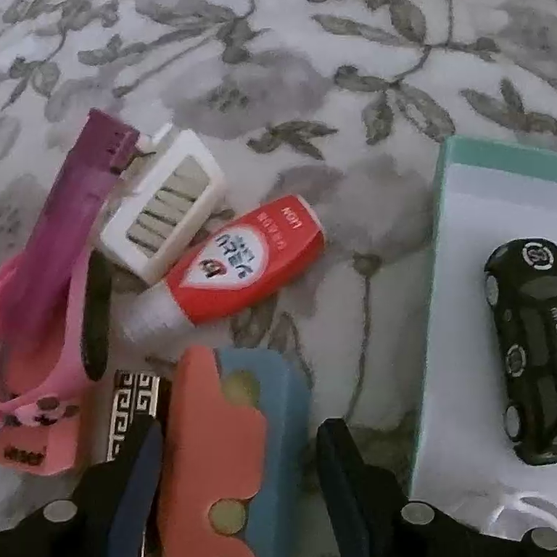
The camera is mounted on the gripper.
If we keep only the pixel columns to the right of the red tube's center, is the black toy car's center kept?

Yes.

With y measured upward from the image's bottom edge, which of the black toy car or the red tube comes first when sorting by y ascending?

The black toy car.

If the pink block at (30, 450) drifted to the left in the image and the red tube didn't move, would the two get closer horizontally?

No.

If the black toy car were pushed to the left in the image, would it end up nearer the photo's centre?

Yes.

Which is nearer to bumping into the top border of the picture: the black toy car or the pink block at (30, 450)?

The black toy car.

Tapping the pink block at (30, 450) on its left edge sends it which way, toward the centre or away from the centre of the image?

Toward the centre.

